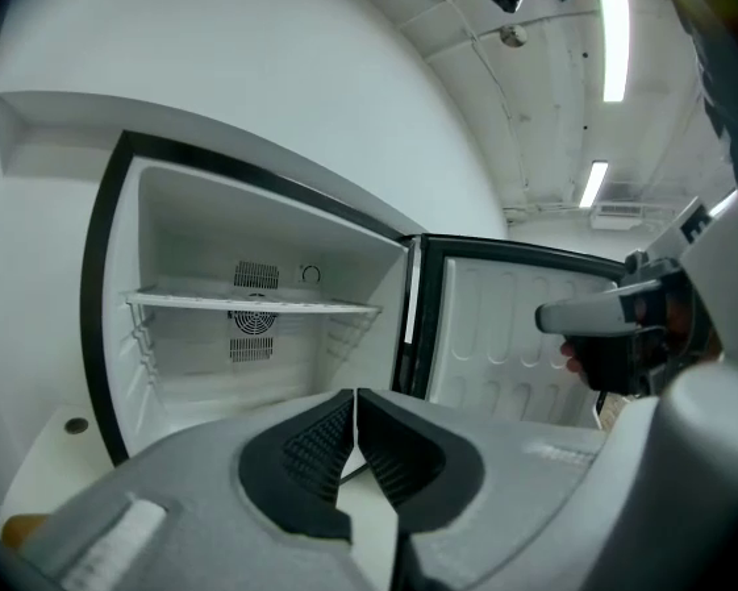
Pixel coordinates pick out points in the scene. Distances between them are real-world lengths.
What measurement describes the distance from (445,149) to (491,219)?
63.20 inches

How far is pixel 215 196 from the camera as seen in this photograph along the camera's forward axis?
154mm

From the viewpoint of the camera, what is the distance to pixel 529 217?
3.49m

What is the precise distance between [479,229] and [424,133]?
3.996ft

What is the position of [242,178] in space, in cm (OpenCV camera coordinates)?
(-11.8, -11.0, 15.0)

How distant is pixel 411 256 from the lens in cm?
34.5

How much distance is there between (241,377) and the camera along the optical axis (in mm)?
344

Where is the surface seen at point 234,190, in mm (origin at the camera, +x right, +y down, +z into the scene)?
(-126, -100, 152)

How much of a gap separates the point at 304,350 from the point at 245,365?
0.14m

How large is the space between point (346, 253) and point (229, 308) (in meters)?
0.26

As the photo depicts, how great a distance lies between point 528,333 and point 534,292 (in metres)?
0.07

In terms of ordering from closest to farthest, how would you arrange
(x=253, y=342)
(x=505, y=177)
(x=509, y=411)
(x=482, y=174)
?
(x=509, y=411) → (x=253, y=342) → (x=482, y=174) → (x=505, y=177)

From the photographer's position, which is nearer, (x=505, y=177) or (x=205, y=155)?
(x=205, y=155)

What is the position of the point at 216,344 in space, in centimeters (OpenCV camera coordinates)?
(-28.1, 9.2, 30.6)

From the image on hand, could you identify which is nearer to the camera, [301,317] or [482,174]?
[301,317]

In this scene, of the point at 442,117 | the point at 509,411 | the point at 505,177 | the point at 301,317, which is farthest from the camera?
the point at 505,177

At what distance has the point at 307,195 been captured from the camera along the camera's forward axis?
0.20 m

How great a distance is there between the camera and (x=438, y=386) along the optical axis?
0.31m

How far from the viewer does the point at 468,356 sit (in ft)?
1.01

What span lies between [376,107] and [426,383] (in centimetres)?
99.5

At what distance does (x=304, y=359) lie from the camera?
450mm

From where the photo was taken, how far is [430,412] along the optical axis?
0.08m

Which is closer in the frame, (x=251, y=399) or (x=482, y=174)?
(x=251, y=399)
